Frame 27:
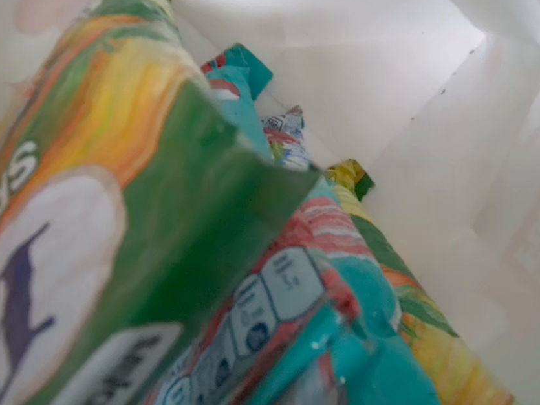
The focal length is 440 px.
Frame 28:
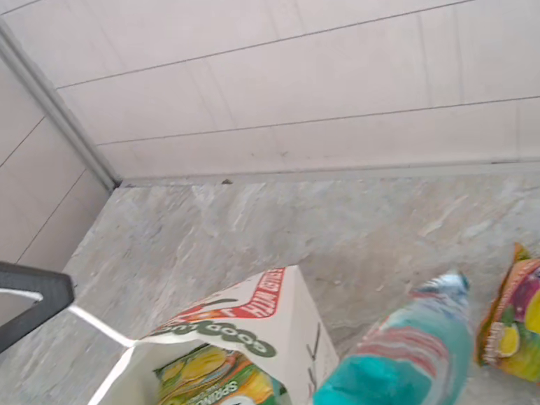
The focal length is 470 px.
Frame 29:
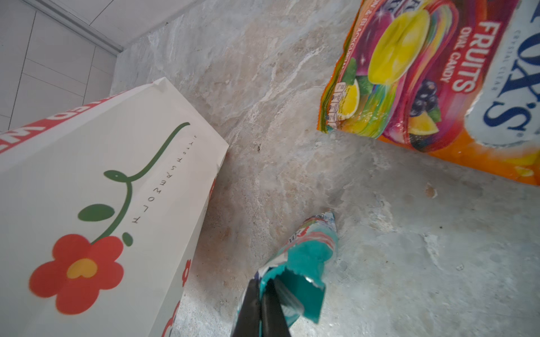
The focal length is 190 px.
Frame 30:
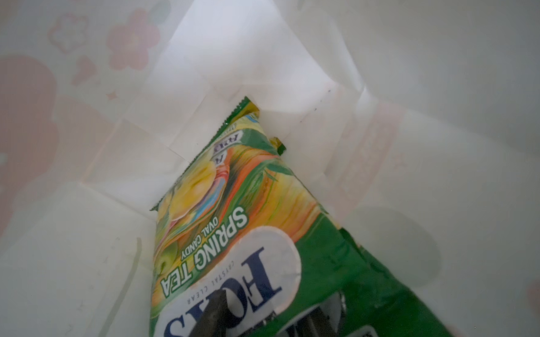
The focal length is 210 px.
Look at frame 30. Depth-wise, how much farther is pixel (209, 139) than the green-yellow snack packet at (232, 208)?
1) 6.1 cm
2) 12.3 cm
1)
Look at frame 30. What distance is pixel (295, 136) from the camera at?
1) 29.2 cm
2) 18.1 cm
2)
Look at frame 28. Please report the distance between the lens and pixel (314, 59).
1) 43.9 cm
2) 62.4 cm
2)
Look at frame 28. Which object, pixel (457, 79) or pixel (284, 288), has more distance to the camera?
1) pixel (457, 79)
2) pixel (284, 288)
1)
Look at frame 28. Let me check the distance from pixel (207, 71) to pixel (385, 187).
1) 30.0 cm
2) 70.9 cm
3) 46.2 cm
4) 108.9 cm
1)
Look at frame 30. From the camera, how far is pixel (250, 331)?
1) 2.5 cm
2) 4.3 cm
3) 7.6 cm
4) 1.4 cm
3)
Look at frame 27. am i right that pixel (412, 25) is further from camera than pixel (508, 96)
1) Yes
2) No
1)
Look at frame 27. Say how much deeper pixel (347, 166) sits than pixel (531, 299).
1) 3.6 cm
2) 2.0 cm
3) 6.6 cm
1)
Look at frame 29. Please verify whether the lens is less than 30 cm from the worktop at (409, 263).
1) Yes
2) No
1)
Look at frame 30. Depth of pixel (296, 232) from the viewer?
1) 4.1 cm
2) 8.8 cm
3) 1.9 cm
2)
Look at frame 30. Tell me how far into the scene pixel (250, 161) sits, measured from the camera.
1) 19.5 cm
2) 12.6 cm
2)
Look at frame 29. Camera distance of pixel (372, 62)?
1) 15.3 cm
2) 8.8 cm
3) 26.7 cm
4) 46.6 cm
1)
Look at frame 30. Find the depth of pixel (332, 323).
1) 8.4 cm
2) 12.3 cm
1)
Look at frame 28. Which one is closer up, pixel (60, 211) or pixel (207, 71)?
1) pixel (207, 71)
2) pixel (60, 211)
1)
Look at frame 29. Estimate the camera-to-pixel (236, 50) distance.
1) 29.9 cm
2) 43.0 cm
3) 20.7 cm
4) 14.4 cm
1)
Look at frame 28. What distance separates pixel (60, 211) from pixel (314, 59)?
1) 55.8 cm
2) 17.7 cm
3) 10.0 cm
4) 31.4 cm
1)
